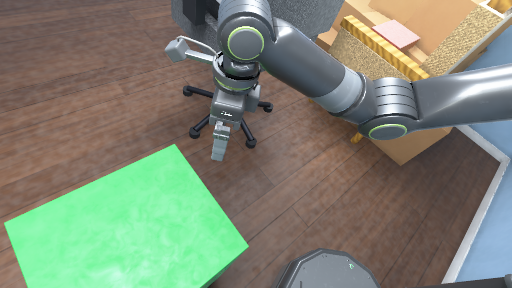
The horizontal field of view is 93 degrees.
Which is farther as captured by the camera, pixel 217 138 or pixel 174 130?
pixel 174 130

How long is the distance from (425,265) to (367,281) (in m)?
0.689

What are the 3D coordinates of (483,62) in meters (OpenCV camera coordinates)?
(1.962, -0.703, 2.107)

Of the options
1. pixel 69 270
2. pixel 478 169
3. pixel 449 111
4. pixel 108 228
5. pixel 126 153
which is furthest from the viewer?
pixel 478 169

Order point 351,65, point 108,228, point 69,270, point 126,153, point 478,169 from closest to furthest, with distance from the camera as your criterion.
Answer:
point 69,270
point 108,228
point 126,153
point 351,65
point 478,169

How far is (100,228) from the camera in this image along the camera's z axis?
0.588 m

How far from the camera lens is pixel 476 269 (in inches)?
54.75

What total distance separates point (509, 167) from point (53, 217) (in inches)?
122.21

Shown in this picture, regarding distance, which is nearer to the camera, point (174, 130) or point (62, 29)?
point (174, 130)

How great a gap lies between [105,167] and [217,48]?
93.6 cm

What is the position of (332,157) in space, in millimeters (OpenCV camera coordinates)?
(576, 102, 1839)

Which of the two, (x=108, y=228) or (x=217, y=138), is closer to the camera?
(x=217, y=138)

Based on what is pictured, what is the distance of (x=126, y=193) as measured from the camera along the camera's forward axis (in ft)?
2.122

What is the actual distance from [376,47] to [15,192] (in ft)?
6.816

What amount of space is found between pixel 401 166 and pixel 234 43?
2083 millimetres

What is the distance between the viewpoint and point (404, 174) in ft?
6.295

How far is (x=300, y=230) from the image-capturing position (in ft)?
4.792

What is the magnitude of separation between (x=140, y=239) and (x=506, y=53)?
9.397ft

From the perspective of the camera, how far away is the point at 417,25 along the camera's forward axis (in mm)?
1706

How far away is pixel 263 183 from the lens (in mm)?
1577

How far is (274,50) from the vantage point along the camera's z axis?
293 mm

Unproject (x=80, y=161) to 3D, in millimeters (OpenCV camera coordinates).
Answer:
(-990, 99, 1378)

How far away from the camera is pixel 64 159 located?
136.3 centimetres
